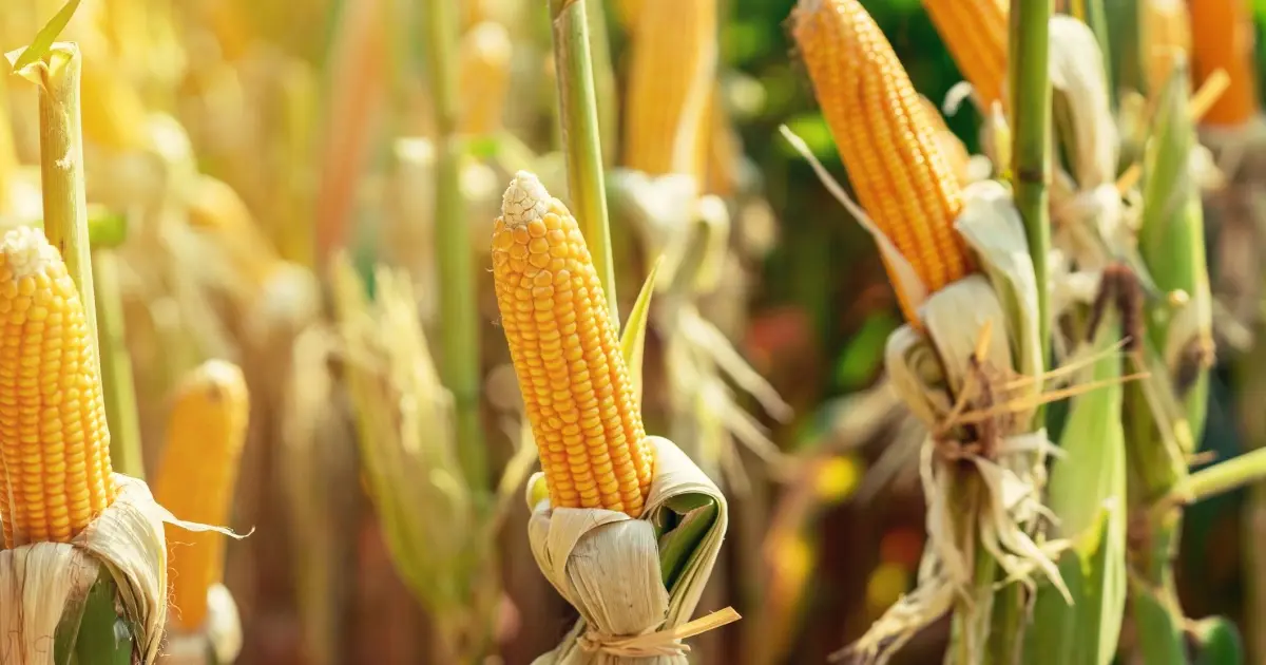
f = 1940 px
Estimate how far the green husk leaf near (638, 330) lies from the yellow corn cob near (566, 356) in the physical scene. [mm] 77 mm
